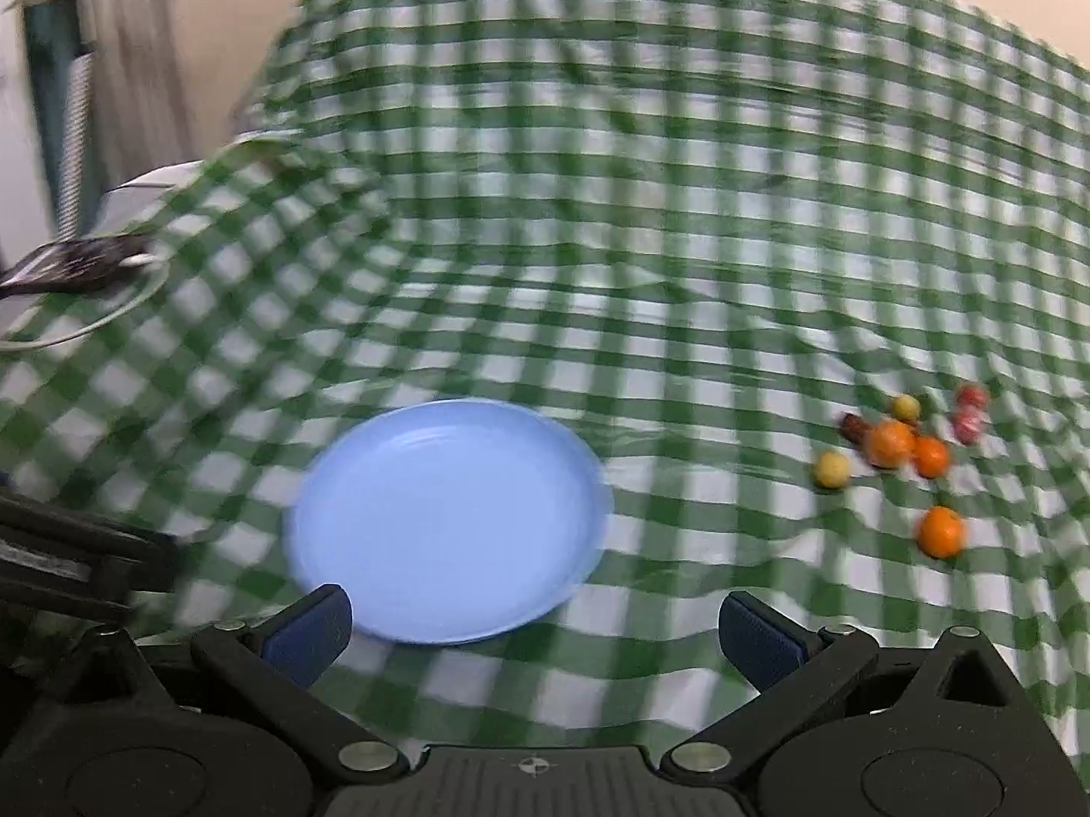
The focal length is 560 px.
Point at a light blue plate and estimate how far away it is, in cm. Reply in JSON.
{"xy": [458, 518], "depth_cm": 36.6}
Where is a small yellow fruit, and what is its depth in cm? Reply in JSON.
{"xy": [833, 470], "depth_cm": 37.7}
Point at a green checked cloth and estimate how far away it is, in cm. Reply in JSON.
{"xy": [690, 208], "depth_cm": 58.4}
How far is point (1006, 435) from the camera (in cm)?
41.0
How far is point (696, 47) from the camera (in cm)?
50.3
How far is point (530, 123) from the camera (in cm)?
57.7
